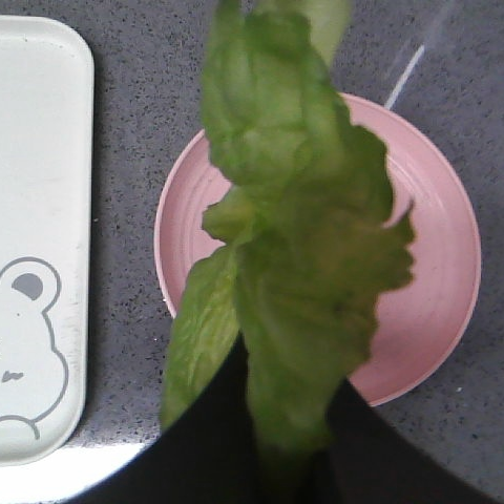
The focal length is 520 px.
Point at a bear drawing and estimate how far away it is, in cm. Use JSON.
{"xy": [4, 368], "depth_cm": 29.0}
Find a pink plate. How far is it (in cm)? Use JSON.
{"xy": [424, 315], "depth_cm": 31.8}
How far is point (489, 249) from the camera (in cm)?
34.9
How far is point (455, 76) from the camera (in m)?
0.38
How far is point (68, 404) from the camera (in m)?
0.29
